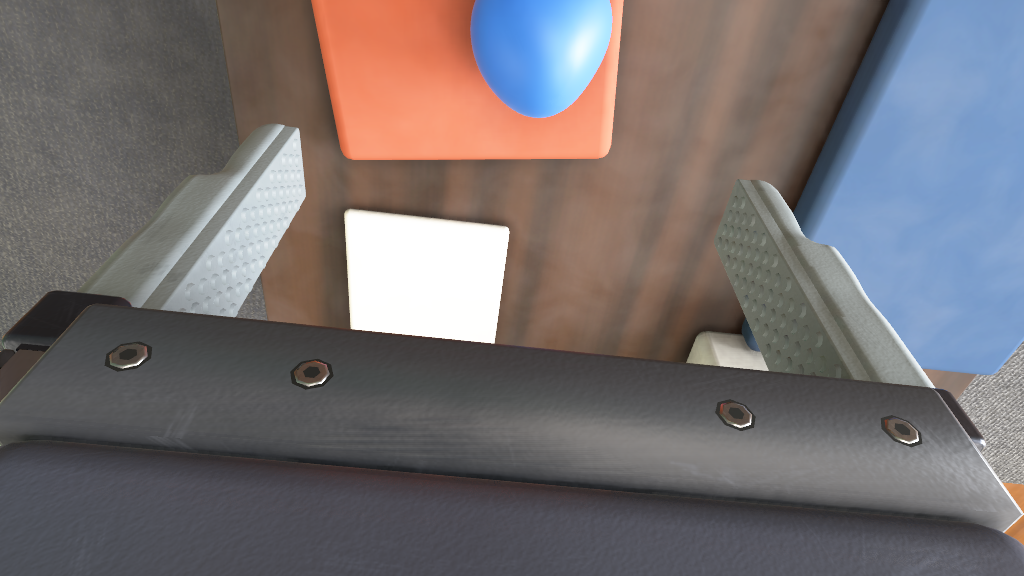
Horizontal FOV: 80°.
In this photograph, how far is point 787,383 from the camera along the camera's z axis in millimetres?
79

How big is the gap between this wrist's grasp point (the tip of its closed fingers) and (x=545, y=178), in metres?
0.236

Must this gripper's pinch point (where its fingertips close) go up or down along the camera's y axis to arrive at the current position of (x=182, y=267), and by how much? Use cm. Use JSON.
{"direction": "down", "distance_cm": 2.3}

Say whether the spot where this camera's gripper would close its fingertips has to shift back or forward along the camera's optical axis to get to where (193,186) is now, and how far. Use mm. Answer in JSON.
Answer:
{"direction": "back", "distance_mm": 38}

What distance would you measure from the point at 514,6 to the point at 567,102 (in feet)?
0.156

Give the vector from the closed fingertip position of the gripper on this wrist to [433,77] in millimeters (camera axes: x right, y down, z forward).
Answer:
(-44, -87, 169)

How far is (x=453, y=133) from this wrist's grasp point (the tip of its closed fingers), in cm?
20.1

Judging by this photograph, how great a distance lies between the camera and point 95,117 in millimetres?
799

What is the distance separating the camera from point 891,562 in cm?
6.0

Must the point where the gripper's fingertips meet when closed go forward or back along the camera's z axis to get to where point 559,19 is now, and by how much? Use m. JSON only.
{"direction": "forward", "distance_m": 0.093}

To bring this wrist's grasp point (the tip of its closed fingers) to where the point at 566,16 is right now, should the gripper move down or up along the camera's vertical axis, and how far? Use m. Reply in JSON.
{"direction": "up", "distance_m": 0.086}

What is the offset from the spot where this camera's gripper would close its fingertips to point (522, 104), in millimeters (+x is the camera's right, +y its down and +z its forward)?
(3, -57, 120)

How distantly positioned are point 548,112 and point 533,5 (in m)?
0.048

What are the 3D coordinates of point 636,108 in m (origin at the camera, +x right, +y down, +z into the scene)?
(0.074, -0.106, 0.364)

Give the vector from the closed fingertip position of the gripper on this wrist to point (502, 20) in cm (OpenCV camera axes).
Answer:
(-0.5, -8.6, 9.7)

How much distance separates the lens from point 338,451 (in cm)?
6.3

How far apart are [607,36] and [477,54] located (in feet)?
0.193

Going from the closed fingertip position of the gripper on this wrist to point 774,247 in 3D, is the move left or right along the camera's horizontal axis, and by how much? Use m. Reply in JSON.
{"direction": "right", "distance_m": 0.056}

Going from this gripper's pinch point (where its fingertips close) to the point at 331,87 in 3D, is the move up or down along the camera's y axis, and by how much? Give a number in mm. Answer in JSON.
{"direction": "up", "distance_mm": 83}

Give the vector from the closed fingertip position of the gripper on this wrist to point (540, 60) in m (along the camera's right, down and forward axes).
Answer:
(0.011, -0.069, 0.098)
